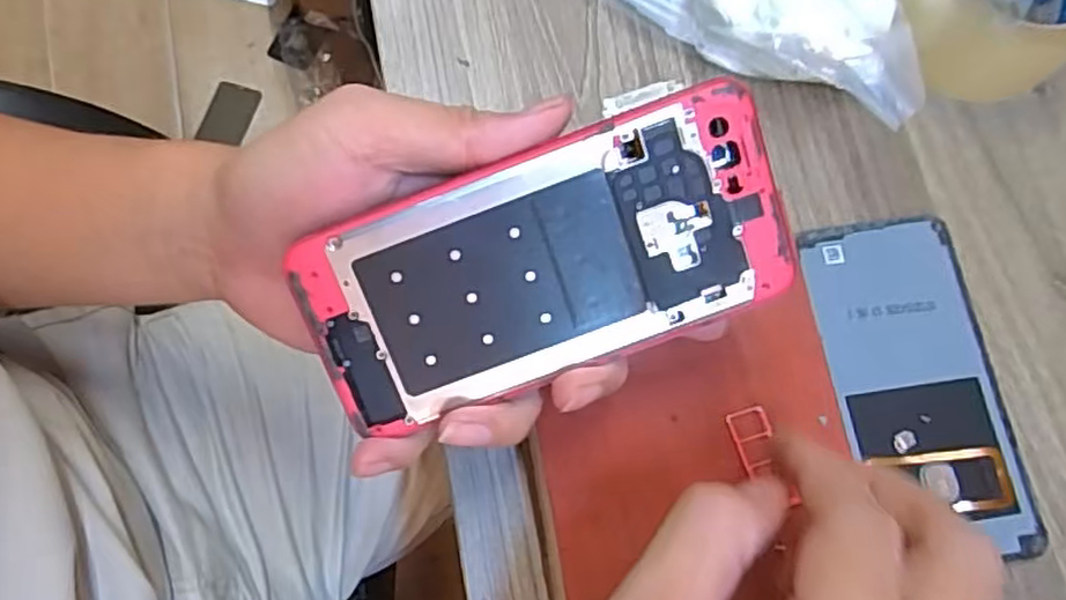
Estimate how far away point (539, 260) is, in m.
0.24
